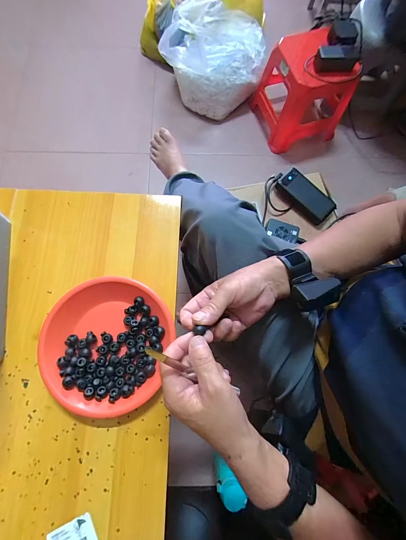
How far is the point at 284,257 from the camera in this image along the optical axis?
0.352 meters

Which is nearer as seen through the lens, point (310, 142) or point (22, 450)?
point (22, 450)

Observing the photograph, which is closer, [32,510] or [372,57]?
[32,510]

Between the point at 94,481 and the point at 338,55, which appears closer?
the point at 94,481

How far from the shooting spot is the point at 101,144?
1502 millimetres

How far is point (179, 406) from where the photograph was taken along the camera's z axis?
0.268 metres

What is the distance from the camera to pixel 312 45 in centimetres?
86.7

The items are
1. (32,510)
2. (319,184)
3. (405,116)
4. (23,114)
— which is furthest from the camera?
(23,114)

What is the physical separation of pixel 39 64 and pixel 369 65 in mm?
1349

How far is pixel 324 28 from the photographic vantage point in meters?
0.833

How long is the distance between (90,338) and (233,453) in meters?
0.256

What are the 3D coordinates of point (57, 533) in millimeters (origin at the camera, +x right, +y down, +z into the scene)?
(-195, 353, 339)

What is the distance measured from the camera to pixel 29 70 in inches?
46.25

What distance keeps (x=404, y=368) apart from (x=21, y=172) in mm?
1315

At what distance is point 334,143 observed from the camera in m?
1.015

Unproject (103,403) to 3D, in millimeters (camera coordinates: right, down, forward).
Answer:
(-142, 192, 363)

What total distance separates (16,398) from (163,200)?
0.387m

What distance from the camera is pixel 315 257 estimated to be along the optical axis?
353mm

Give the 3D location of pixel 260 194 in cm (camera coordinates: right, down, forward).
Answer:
(14.8, -19.6, 65.7)

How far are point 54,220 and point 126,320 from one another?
0.228 meters

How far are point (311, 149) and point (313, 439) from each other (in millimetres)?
1018

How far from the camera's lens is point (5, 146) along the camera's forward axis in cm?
133.3

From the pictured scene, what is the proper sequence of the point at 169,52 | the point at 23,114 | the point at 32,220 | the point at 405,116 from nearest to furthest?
the point at 32,220
the point at 169,52
the point at 405,116
the point at 23,114
